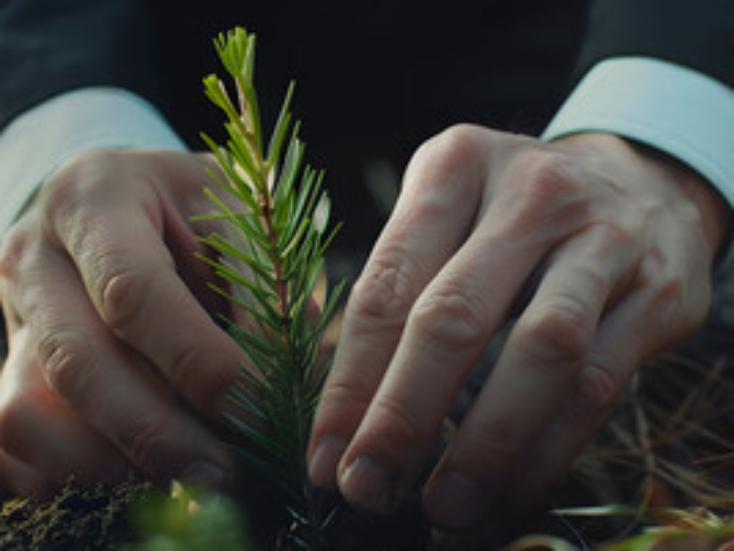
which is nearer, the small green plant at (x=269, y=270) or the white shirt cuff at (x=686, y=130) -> the small green plant
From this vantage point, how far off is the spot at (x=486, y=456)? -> 31.0 cm
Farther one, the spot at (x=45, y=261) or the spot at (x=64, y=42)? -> the spot at (x=64, y=42)
